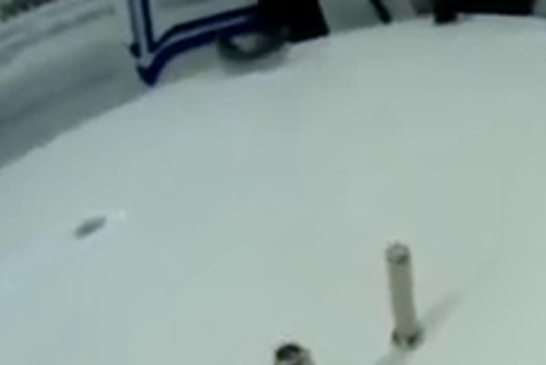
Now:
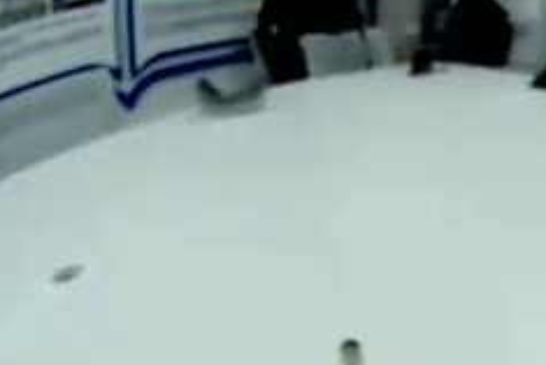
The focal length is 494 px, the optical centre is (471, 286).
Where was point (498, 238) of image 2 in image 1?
[542, 160]
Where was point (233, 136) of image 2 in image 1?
[255, 89]
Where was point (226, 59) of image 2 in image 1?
[244, 26]
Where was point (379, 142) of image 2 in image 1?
[409, 83]
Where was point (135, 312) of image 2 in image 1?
[161, 253]
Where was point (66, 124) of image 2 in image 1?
[84, 95]
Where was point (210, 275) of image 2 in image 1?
[239, 211]
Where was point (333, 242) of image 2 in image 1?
[369, 172]
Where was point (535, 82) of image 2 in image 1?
out of view
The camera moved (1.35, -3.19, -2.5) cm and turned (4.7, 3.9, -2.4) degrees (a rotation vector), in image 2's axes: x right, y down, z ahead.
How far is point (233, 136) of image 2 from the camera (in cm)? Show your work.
Match in image 1: (255, 89)
Lens distortion: too large to triangulate
Estimated depth ≈ 78.8 cm
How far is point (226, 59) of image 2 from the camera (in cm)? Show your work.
Match in image 1: (244, 26)
Lens distortion: too large to triangulate
Estimated depth ≈ 212.6 cm
